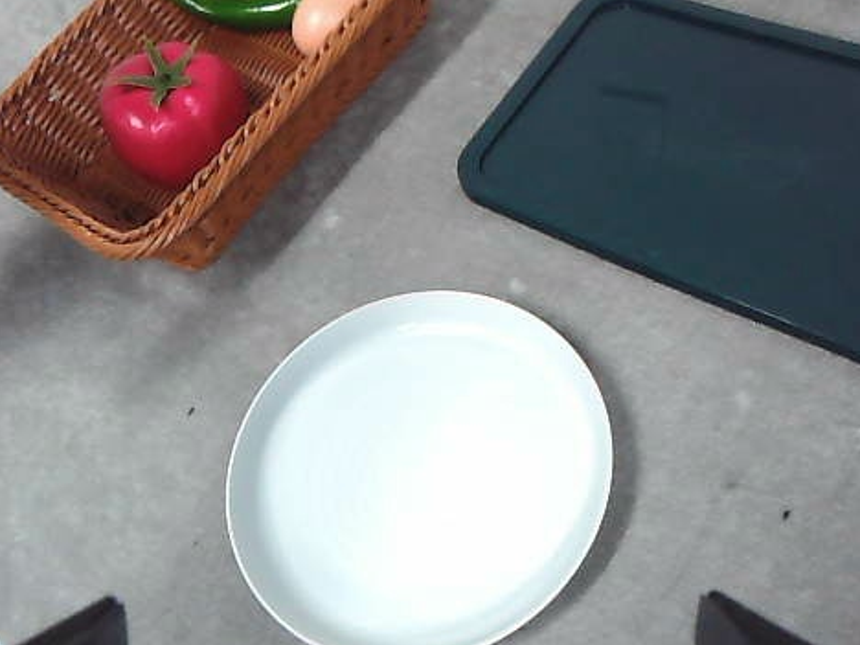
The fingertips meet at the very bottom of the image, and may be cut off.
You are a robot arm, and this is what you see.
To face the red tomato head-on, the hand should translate 13.3 centimetres to the left and 6.7 centimetres up.
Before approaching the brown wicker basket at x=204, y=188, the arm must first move 10.9 centimetres to the left and 2.9 centimetres up.
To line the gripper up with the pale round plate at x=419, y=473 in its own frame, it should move 0.4 centimetres to the right and 9.4 centimetres down.
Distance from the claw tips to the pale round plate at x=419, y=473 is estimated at 27.4 centimetres.
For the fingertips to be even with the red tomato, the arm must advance 38.8 centimetres.
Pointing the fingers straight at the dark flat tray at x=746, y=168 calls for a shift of 16.7 centimetres to the right and 4.0 centimetres up.
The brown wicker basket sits 43.6 centimetres from the camera.
